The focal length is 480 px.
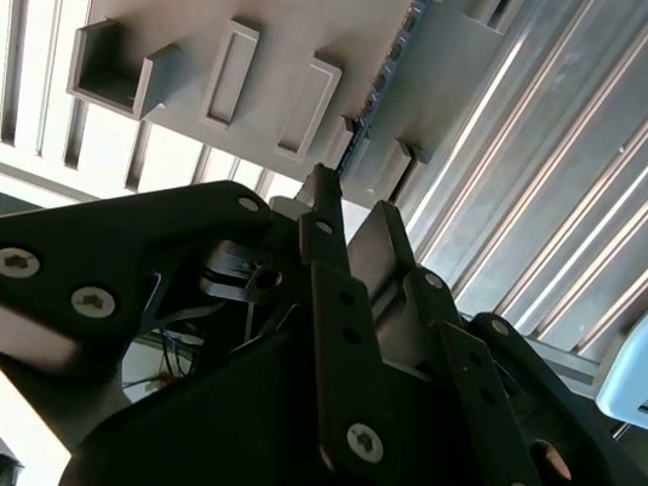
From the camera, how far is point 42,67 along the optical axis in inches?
10.75

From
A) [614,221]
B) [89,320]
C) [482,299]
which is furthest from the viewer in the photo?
[482,299]

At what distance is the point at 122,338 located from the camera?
70 mm

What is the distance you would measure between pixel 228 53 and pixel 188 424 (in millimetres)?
230

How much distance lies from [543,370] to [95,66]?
249mm

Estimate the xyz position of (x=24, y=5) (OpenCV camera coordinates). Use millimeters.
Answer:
(-163, -130, 256)

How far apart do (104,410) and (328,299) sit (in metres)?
0.042

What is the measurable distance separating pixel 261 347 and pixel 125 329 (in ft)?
0.075

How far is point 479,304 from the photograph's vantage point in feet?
1.186

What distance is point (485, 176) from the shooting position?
1.011 feet

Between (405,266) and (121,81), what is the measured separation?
20.9 cm

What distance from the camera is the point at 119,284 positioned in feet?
0.250

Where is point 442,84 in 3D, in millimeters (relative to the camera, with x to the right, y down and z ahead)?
(67, -90, 273)

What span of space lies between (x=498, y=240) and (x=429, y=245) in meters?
0.047

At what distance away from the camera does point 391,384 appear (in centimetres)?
8.9

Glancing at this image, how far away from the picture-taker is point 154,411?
64mm

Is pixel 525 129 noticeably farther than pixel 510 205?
No

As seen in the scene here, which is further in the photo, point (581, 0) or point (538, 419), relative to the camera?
point (581, 0)

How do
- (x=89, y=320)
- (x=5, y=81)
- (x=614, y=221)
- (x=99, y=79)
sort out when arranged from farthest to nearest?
(x=614, y=221), (x=5, y=81), (x=99, y=79), (x=89, y=320)

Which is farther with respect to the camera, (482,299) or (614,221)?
(482,299)

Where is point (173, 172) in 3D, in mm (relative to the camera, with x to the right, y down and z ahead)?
(-97, -45, 308)

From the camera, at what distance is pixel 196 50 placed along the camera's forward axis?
0.262 meters

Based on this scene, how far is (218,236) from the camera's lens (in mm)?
103
